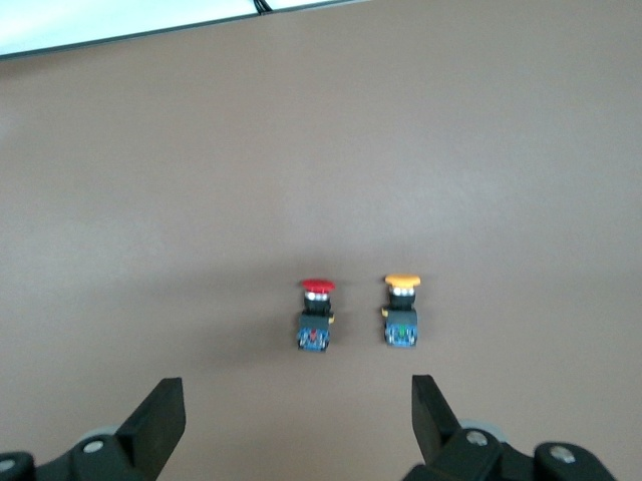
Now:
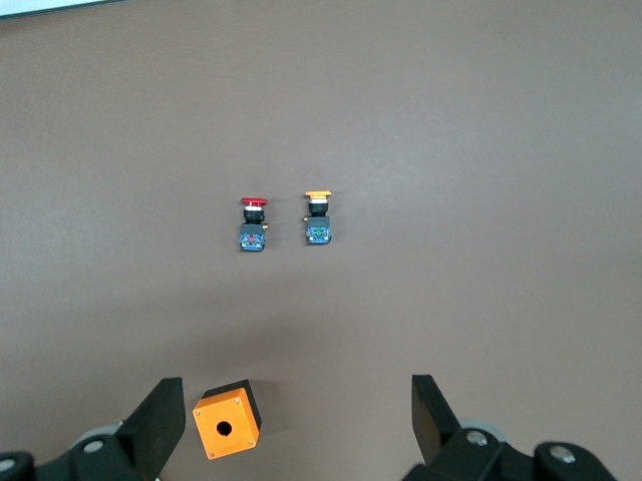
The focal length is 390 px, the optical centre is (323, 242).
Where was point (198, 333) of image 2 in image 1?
[237, 448]
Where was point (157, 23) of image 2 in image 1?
[206, 57]
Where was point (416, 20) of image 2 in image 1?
[543, 51]
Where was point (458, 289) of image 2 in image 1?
[592, 415]
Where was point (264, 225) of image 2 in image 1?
[330, 318]
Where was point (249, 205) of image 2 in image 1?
[311, 292]
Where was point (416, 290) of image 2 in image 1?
[531, 412]
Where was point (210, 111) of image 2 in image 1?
[265, 167]
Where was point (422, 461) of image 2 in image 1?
on the gripper
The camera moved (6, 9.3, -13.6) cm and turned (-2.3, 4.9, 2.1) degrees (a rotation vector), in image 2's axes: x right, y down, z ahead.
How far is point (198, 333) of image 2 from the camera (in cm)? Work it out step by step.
Same point in image 1: (237, 448)
Lens distortion: small
With the camera's turn undone = (237, 448) rotated by (2.3, -4.9, -2.1) degrees = (211, 436)
Shift in y = 436 − 333 = 103 px
Pixels from centre = 436 − 242 = 194 px
Depth = (focal length × move down − pixels from centre × move ahead) / shift = (390 × 9.3 − 194 × (-13.6)) / 103 = (3627 − (-2638.4)) / 103 = 6265.4 / 103 = 60.8 cm
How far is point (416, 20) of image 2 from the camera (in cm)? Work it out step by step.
Same point in image 1: (543, 51)
Lens distortion: small
With the camera's turn undone = (543, 51) rotated by (2.3, -4.9, -2.1) degrees = (498, 33)
Shift in x = 498 − 416 = 82 px
Pixels from centre = 498 − 323 = 175 px
Depth = (focal length × move right − pixels from centre × move ahead) / shift = (390 × 6 − 175 × (-13.6)) / 82 = (2340 − (-2380)) / 82 = 4720 / 82 = 57.6 cm
